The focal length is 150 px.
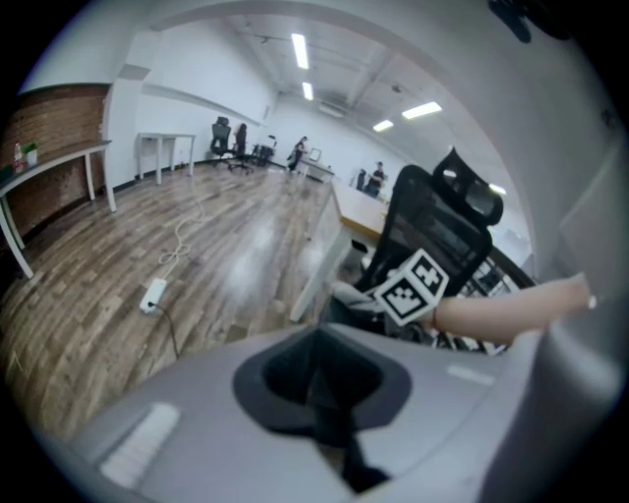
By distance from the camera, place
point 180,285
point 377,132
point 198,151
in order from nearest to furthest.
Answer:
point 180,285
point 198,151
point 377,132

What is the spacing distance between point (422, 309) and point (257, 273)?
108.6cm

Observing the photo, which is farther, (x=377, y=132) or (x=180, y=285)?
(x=377, y=132)

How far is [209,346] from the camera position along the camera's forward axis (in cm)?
57.7

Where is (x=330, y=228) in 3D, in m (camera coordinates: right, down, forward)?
(0.234, -0.381, 2.243)

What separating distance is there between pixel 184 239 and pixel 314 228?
4.462ft

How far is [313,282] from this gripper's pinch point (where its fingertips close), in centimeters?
55.9

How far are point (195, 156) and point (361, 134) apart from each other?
524.3 centimetres

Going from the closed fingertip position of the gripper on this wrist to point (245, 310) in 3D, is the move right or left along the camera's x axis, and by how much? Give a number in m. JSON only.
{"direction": "left", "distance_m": 0.436}

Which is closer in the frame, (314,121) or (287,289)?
(287,289)

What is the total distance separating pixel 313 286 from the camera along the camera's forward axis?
677 millimetres

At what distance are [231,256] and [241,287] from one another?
313mm

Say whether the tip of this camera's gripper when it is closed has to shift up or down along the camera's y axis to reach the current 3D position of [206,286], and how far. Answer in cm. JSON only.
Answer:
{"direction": "down", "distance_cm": 16.3}

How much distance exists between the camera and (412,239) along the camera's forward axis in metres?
0.425

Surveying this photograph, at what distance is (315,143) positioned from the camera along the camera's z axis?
4700 millimetres

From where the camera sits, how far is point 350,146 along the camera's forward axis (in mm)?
4655

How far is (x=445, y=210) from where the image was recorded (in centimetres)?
38.5

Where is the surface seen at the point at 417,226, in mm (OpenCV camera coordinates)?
(324, -85, 412)

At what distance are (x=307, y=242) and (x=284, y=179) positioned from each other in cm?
301.1

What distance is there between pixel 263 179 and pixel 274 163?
8.599 feet

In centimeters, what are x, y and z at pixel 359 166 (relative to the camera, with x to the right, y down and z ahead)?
(163.8, -325.4, 495.1)

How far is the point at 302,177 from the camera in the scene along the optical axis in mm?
5152

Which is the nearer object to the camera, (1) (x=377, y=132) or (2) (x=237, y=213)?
(2) (x=237, y=213)

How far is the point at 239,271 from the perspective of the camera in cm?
102.1

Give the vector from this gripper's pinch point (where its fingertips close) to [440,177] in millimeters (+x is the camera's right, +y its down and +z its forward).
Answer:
(378, -288, 234)

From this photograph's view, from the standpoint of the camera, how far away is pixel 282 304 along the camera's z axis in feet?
3.145

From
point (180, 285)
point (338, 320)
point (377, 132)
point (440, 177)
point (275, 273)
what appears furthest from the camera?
point (377, 132)
